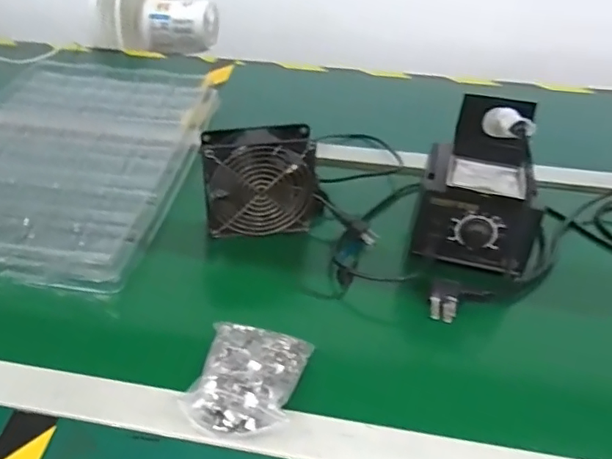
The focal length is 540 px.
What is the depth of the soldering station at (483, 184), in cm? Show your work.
Opposite edges: (502, 97), (466, 266)
Actual size ≈ 17.5 cm
Size in the image = √((502 − 466)² + (266 − 97)²) = 173 px
Distance = focal length × actual size / size in the image = 540 × 17.5 / 173 = 54.6 cm
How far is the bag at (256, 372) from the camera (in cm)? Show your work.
Opposite edges: (267, 329), (223, 436)
Actual size ≈ 9.4 cm
Size in the image = √((267 − 223)² + (436 − 329)²) = 116 px
Distance = focal length × actual size / size in the image = 540 × 9.4 / 116 = 43.8 cm
